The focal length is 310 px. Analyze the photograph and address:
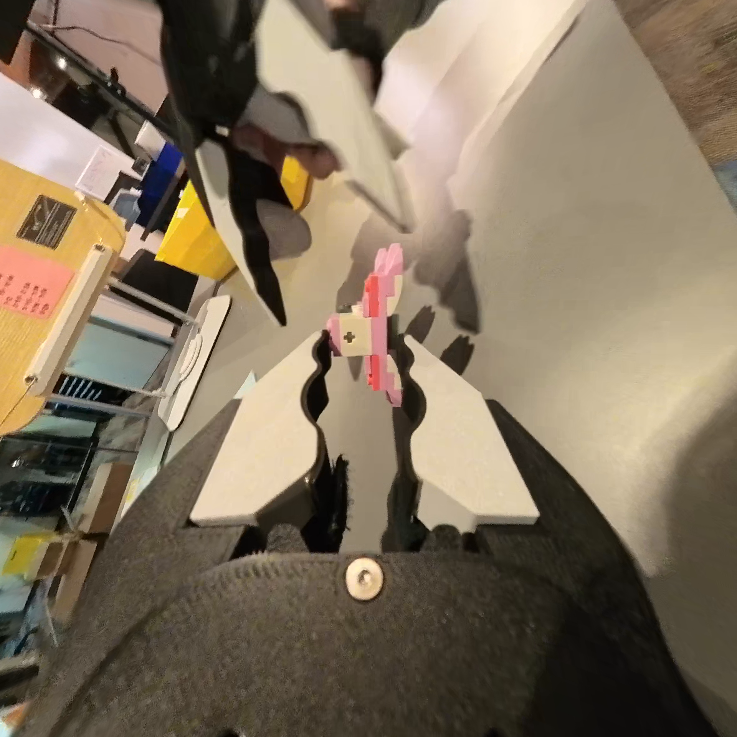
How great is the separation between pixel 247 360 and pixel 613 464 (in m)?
0.352

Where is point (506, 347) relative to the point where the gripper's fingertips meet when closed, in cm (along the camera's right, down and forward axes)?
(6.9, 0.5, 0.3)

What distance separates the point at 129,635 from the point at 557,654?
0.202ft

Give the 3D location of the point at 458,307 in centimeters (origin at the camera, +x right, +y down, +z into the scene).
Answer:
(5.3, -3.6, 18.4)

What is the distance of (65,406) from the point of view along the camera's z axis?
4831mm

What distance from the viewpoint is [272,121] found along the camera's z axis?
0.523 feet

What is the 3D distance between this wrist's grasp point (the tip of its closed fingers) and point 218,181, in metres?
0.115

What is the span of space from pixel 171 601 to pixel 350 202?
0.350m

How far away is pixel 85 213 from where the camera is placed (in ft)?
1.440

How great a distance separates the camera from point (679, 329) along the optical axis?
11.2cm

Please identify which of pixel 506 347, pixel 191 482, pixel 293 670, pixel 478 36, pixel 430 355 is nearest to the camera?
pixel 293 670

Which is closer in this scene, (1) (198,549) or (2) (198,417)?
(1) (198,549)

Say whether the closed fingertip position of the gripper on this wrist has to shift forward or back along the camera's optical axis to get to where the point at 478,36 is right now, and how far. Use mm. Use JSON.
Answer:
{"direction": "forward", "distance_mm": 115}

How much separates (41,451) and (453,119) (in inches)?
277.11

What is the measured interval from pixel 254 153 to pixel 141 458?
1.871 feet

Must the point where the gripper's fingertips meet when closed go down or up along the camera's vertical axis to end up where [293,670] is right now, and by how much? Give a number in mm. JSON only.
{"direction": "down", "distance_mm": 55}

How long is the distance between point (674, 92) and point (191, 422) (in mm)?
1368

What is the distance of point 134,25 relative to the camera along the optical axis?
4.224 metres

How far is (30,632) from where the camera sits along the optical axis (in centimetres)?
394.5

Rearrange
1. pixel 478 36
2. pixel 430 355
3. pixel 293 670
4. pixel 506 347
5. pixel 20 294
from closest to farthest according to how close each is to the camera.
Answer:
pixel 293 670 → pixel 430 355 → pixel 506 347 → pixel 478 36 → pixel 20 294

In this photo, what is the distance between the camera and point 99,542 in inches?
86.78

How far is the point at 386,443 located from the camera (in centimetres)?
18.6

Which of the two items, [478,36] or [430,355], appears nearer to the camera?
[430,355]

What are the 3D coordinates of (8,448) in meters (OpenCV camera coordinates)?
(-5.378, 1.189, 4.616)

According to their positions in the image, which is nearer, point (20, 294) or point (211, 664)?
point (211, 664)

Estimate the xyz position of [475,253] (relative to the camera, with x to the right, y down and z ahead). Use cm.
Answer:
(6.5, -7.0, 19.0)

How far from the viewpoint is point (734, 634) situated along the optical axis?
0.274 ft
